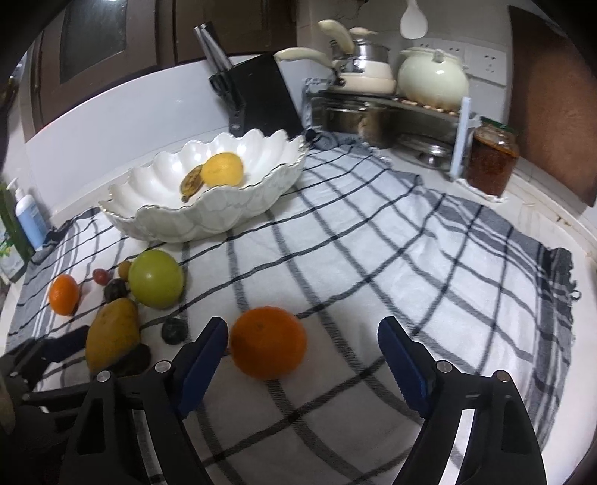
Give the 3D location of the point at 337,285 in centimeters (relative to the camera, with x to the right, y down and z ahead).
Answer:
(2.9, 2.4, 18.5)

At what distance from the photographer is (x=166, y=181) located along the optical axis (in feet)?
1.083

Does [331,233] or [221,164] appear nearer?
[331,233]

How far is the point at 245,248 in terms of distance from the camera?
225mm

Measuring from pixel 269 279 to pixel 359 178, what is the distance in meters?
0.230

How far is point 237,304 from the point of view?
0.175 meters

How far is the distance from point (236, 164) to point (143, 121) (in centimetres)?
31.8

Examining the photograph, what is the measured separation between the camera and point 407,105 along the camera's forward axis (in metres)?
0.330

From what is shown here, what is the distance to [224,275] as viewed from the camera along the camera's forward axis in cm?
19.8

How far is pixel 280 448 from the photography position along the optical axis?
0.313ft

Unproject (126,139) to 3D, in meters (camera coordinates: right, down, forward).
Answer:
(-0.387, -0.258, 0.347)

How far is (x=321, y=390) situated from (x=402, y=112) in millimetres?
591

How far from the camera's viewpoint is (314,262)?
0.681 feet

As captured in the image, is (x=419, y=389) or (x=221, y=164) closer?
(x=419, y=389)

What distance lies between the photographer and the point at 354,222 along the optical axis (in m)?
0.253

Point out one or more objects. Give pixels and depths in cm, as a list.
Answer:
- checked cloth [374, 261]: 20.6 cm

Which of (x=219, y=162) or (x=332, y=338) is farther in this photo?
(x=219, y=162)

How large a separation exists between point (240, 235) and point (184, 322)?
4.45 inches
